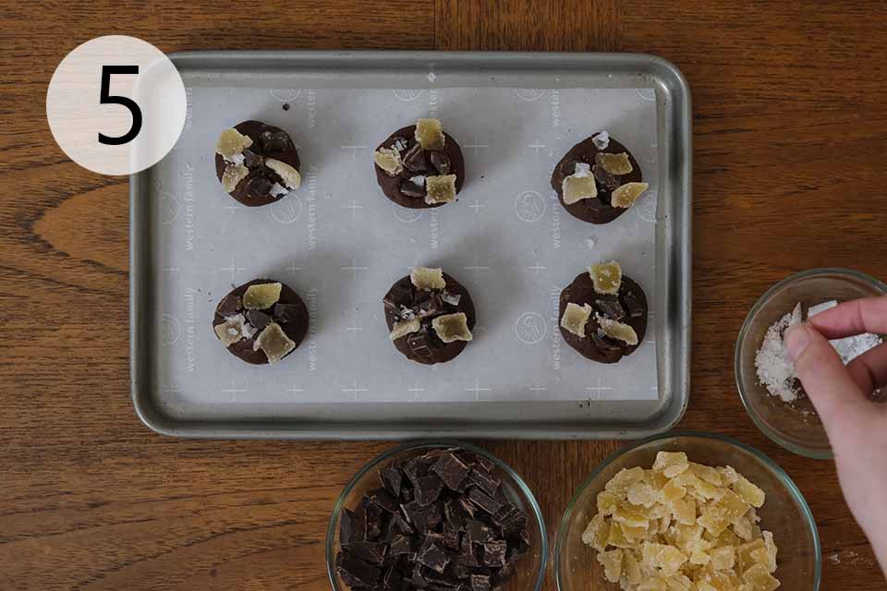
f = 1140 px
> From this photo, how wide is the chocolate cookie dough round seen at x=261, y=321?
6.6 cm
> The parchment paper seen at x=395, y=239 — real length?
35.9 cm
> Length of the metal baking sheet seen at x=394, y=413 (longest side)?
39.5 cm
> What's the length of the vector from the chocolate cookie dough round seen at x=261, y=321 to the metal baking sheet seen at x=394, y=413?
11.5 cm
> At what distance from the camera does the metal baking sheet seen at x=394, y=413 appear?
80.9 cm
